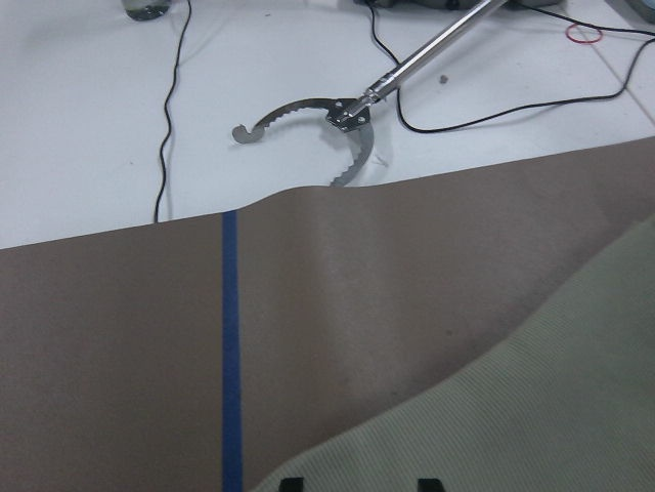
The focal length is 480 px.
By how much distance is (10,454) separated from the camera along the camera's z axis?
0.249 metres

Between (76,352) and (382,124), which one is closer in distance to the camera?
(76,352)

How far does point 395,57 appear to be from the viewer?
583 mm

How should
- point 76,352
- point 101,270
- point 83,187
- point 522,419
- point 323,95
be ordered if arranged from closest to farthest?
point 522,419
point 76,352
point 101,270
point 83,187
point 323,95

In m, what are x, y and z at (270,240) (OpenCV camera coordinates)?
(-0.037, -0.006, 0.311)

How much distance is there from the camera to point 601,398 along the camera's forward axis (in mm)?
235

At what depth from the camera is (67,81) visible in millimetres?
629

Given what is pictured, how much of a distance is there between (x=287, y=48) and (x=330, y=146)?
195mm

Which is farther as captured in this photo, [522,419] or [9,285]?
[9,285]

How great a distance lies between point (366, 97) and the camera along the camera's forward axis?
1.638ft

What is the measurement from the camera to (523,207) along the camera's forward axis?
0.305 metres

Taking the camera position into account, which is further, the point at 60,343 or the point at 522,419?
the point at 60,343

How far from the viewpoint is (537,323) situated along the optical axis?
0.260 metres

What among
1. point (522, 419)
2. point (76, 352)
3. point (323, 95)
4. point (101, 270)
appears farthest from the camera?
point (323, 95)

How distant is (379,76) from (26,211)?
41.7cm

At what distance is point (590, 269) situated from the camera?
27.5 cm

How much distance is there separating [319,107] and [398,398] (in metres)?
0.356

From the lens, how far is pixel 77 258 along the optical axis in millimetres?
320

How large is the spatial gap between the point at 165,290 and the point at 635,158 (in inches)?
12.57

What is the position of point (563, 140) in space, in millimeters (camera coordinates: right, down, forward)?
(236, -108, 477)

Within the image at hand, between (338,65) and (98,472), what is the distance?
1.640 feet

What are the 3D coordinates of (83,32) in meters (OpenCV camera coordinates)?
(-0.360, -0.318, 0.698)

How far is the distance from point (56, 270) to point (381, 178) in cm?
29.2
